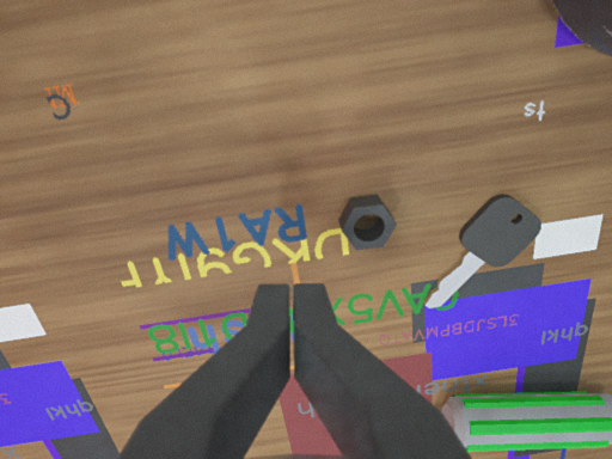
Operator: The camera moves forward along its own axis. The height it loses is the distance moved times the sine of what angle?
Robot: 61°.
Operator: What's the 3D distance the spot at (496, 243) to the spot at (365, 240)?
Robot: 4.9 cm.
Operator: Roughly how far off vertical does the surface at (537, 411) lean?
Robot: 23°.
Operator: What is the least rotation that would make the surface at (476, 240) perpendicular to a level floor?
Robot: 90°.
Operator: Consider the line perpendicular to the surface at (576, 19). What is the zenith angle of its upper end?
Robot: 90°.
